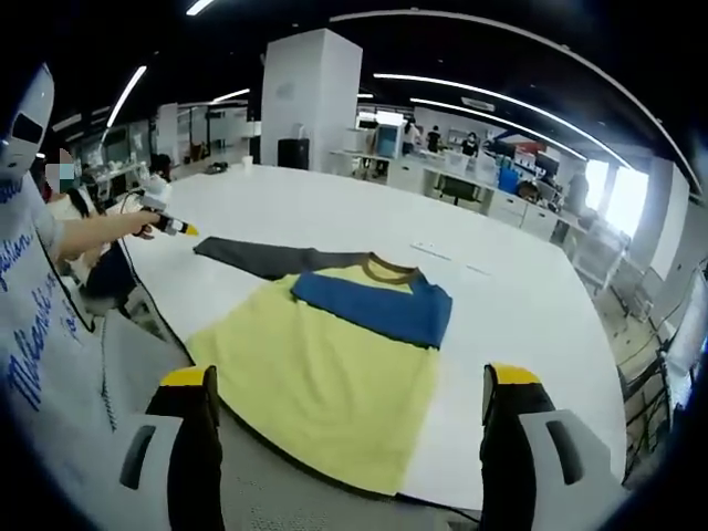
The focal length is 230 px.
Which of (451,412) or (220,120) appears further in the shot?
(220,120)

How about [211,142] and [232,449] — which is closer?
[232,449]

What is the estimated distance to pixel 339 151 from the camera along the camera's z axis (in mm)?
2650

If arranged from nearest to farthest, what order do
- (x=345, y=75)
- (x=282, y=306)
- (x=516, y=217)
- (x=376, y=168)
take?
(x=282, y=306)
(x=516, y=217)
(x=345, y=75)
(x=376, y=168)

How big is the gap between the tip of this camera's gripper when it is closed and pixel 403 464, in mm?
200

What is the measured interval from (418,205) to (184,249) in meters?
0.943

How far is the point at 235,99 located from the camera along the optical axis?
4654 mm

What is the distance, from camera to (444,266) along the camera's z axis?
58.9cm

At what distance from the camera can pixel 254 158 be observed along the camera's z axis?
3.301 meters

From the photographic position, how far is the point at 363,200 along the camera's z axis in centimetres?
97.6

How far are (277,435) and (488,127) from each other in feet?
22.169

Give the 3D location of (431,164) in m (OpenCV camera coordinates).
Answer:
(0.956, -1.187, 2.413)

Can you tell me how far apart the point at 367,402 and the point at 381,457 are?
0.269 feet

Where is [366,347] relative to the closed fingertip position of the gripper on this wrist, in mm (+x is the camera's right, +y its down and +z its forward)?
(16, 72, 225)

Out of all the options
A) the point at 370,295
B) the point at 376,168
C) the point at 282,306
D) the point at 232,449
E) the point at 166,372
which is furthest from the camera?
the point at 376,168

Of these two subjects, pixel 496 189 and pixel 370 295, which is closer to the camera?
pixel 370 295

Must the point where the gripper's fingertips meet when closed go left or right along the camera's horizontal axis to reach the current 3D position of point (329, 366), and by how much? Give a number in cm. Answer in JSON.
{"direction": "left", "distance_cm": 4.1}

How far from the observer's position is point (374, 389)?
0.290 m

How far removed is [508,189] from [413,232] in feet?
6.746

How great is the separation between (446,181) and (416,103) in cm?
412.1

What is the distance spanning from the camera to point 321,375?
0.304 m

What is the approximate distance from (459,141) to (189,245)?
6.265 metres

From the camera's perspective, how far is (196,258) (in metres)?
0.515

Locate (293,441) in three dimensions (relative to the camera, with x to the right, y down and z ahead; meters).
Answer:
(-0.067, 0.211, 0.218)

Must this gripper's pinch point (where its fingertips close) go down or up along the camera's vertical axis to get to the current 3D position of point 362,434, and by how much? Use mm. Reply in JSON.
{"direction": "down", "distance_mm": 151}

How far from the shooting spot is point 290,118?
8.637ft

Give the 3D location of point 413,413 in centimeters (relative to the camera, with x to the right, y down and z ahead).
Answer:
(8.4, 19.4, 25.8)
